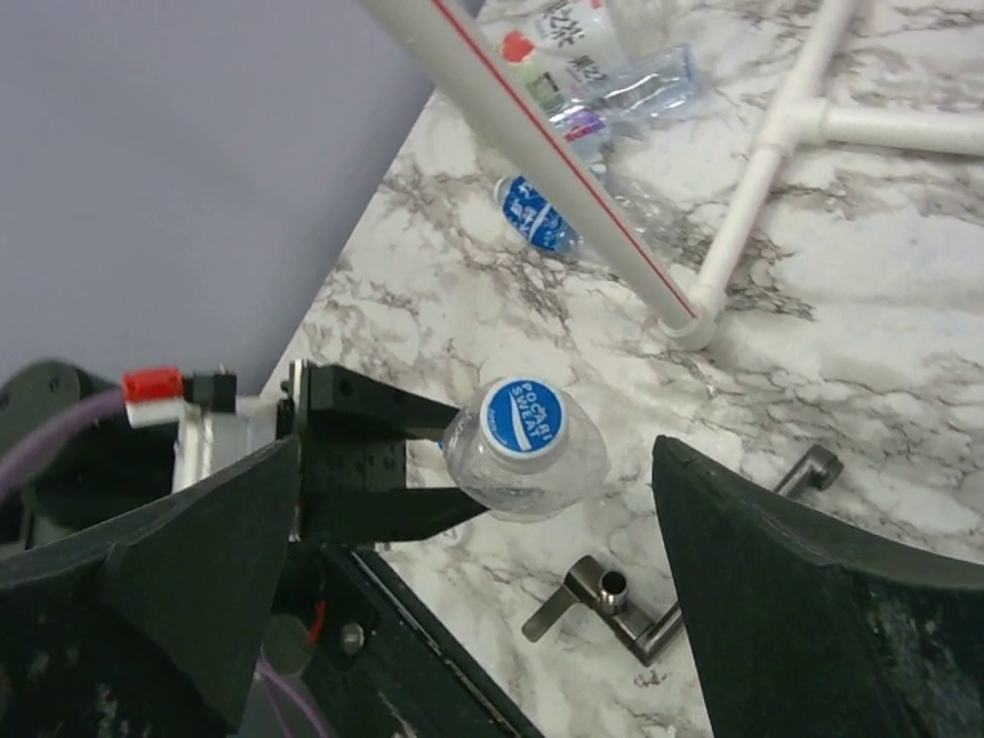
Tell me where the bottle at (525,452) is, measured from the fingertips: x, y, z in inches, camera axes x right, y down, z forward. (0.6, 0.2, 1.8)
